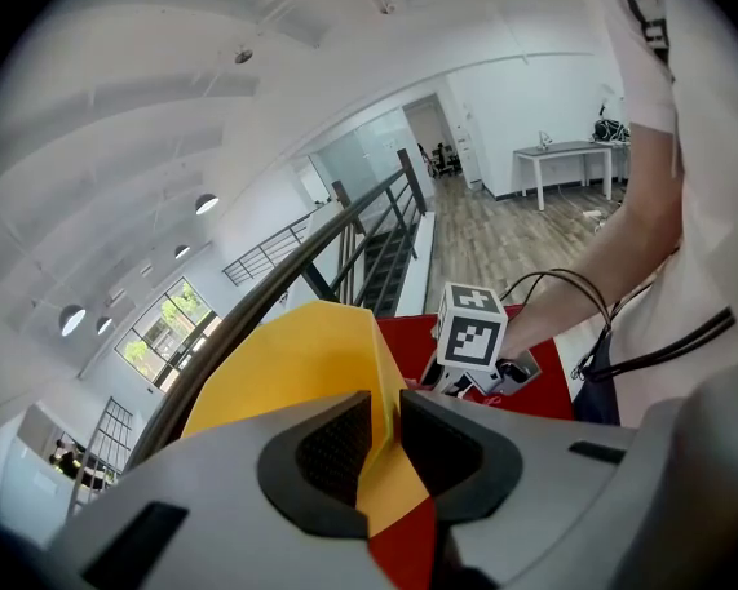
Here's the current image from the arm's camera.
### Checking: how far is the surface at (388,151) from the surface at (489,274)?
11.6 feet

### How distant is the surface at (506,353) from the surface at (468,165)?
14.0 feet

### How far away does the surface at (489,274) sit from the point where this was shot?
5.0 feet

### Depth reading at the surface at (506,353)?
0.7 feet

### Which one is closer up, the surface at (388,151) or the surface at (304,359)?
the surface at (304,359)

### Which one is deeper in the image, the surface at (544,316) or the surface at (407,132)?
the surface at (407,132)

